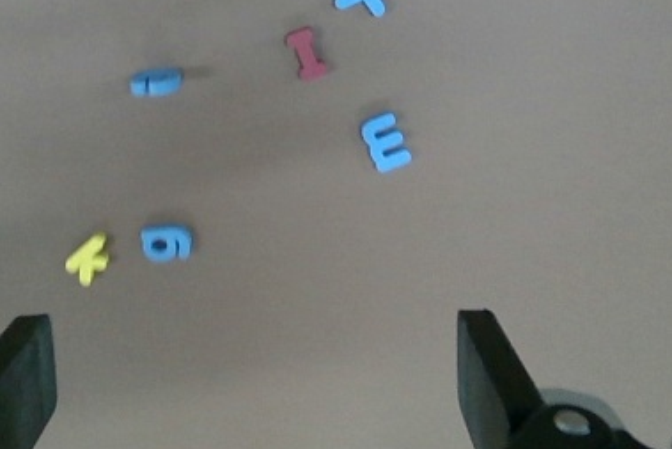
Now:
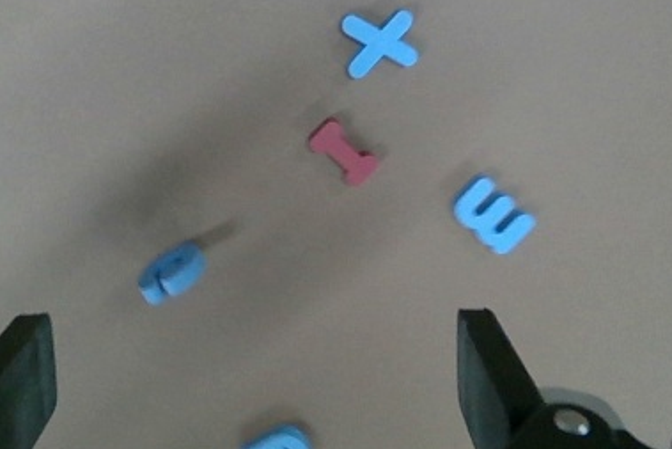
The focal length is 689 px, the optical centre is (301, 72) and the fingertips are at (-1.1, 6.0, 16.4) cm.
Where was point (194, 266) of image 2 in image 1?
[173, 83]
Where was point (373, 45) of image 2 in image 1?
out of view
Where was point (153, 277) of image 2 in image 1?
[143, 78]
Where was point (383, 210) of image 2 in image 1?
[316, 107]
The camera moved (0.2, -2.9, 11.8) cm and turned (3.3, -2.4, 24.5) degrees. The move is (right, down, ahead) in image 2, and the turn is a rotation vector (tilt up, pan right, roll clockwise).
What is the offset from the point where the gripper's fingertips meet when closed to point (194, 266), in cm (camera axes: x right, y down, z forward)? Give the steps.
In image 1: (173, 83)
Lens distortion: small
Corrected for the turn = (173, 83) rotated by (-3.3, 2.4, -24.5) degrees = (226, 167)
Shift in y = 167 - 266 = -99 px
Pixels from centre = 167 - 72 = 95 px
Depth = (focal length * move down - pixels from centre * move ahead) / shift = (689 * (-2.9) - 95 * 11.8) / (-99) = (-1998.1 - 1121) / (-99) = -3119.1 / (-99) = 31.5 cm
Right of the camera = (x - centre x) * depth / focal length = (194 - 301) * 31.5 / 689 = -4.9 cm
Down from the camera = (y - centre y) * depth / focal length = (266 - 72) * 31.5 / 689 = 8.9 cm
From the fingertips = (right, down, depth) - fingertips = (-4.9, 8.9, 31.5) - (-1.1, 6.0, 16.4) = (-3.8, 2.9, 15.1) cm
Between the fingers? no
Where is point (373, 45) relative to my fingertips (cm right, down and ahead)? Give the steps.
In image 1: out of view, so can't triangulate
Depth: about 30.8 cm
Right of the camera = (x - centre x) * depth / focal length = (373 - 301) * 30.8 / 689 = 3.2 cm
Down from the camera = (y - centre y) * depth / focal length = (45 - 72) * 30.8 / 689 = -1.2 cm
From the fingertips = (right, down, depth) - fingertips = (3.2, -1.2, 30.8) - (-1.1, 6.0, 16.4) = (4.3, -7.2, 14.4) cm
Between the fingers? no
